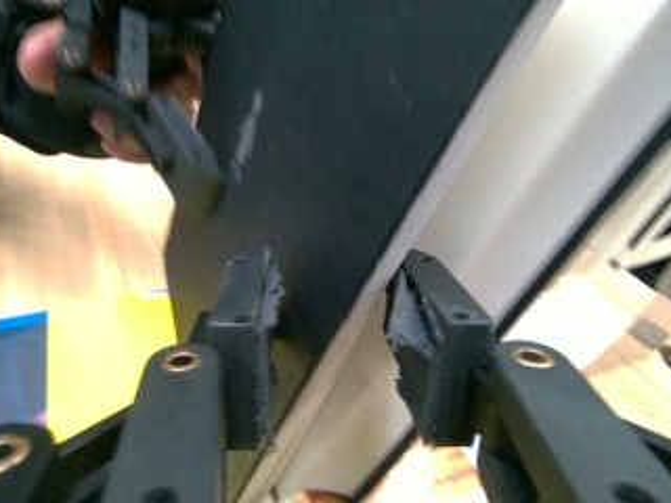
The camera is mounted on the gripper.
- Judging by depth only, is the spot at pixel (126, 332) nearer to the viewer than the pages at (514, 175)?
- no
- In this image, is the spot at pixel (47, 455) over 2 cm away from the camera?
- yes
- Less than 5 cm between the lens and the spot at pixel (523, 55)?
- no
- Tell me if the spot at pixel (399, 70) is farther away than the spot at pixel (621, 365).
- no
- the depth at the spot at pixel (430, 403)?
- Roughly 7.6 cm.
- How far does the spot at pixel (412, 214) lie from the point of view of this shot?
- Roughly 7.3 cm.
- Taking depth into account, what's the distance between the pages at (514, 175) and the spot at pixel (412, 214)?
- Looks like 4.7 cm.
